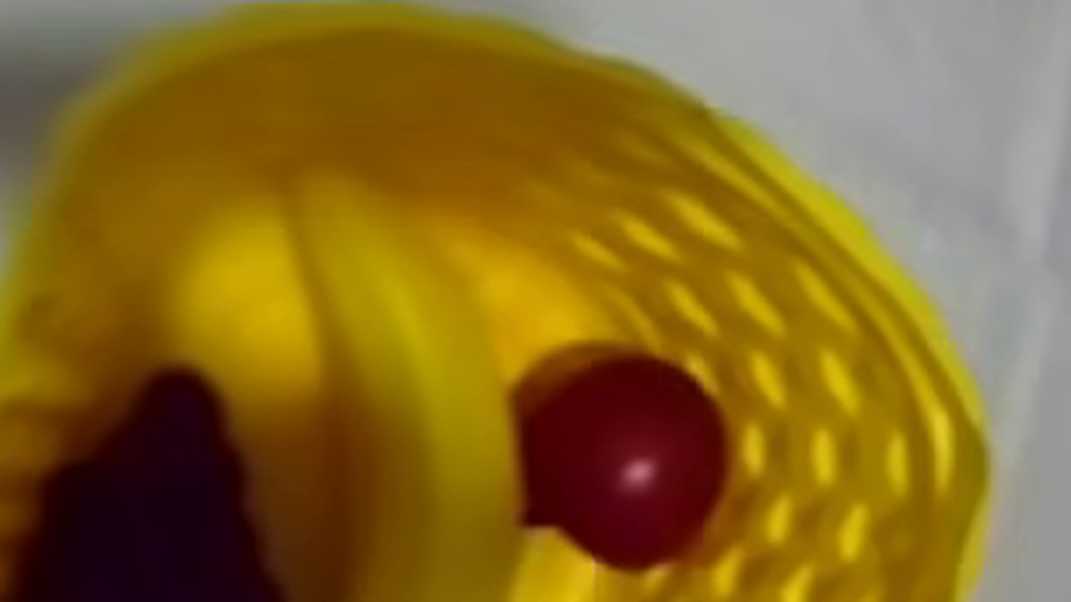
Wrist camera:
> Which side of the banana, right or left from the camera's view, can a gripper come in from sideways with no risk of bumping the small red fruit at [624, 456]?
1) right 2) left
2)
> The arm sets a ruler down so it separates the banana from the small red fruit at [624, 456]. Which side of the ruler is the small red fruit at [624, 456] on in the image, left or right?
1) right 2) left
1)
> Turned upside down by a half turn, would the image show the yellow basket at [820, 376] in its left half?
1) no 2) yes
2)
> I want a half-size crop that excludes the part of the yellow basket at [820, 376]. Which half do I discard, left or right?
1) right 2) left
1)
